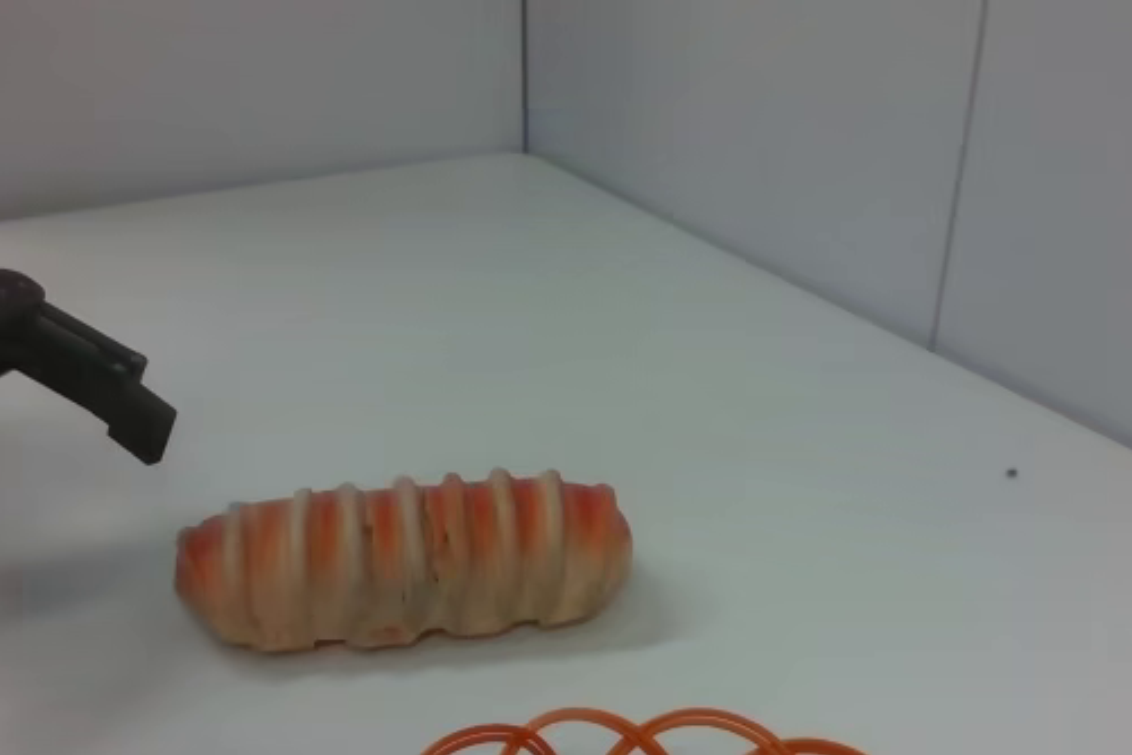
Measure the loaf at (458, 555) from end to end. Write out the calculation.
Physical size ~ 14.4 cm
Opposite edges: (176, 586), (628, 537)
Size in the image = sqrt((628 - 176)**2 + (586 - 537)**2) = 455 px
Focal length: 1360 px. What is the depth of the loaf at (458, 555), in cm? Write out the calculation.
Distance = focal length * physical size / size in the image = 1360 * 14.4 / 455 = 43.0 cm
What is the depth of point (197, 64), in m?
0.86
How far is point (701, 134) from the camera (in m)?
0.77
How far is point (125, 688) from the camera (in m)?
0.42
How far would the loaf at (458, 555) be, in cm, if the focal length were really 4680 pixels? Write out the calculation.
Distance = focal length * physical size / size in the image = 4680 * 14.4 / 455 = 148.1 cm
